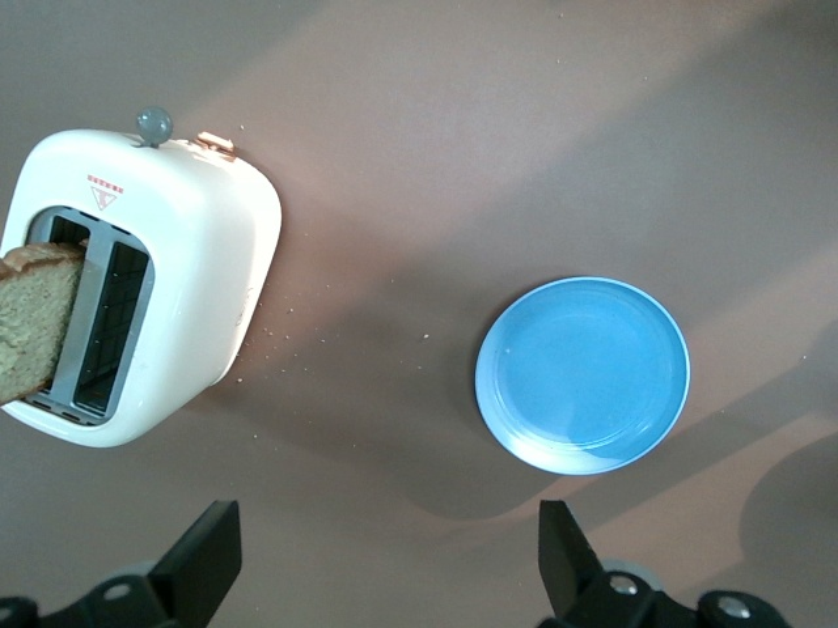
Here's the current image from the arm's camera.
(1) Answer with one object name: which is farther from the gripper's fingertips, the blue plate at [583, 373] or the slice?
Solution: blue plate
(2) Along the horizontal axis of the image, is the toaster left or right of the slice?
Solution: right
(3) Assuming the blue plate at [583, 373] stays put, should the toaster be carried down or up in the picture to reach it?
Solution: down
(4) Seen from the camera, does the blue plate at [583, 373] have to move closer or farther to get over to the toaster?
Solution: closer
